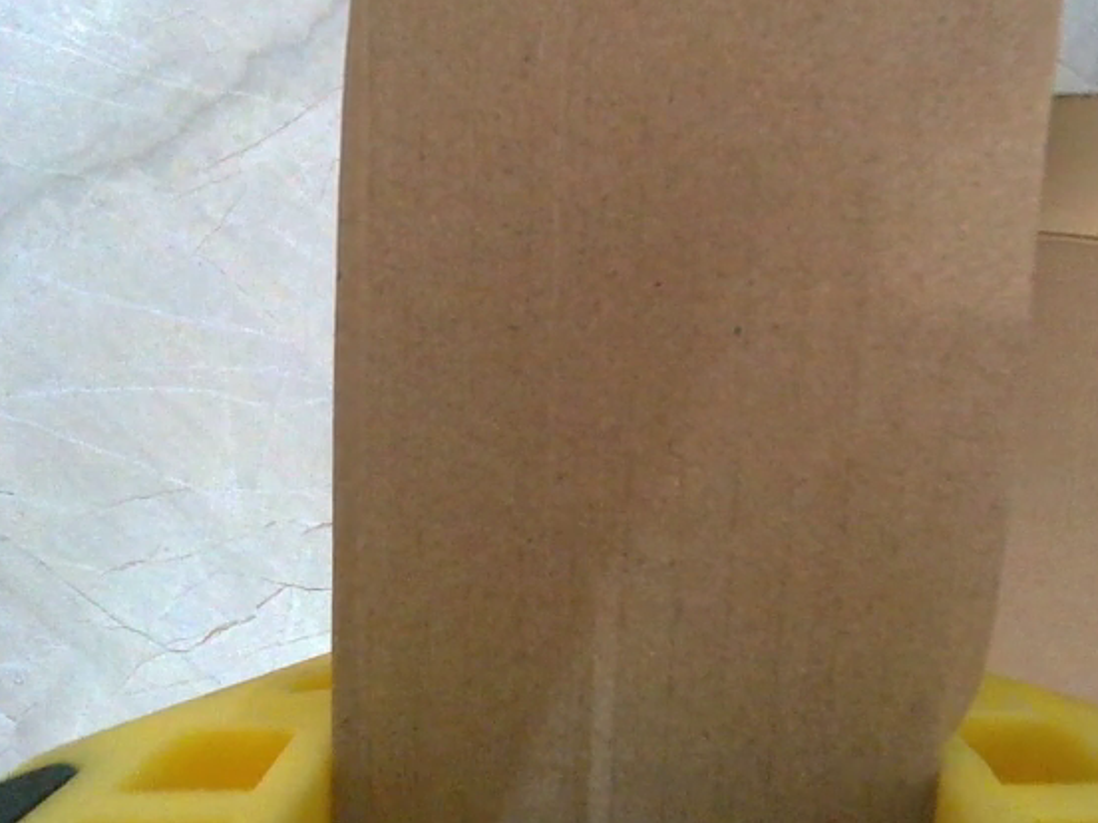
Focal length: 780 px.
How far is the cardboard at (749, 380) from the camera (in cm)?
5.7
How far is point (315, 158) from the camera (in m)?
0.198
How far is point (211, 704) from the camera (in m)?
0.073
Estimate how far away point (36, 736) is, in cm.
21.1
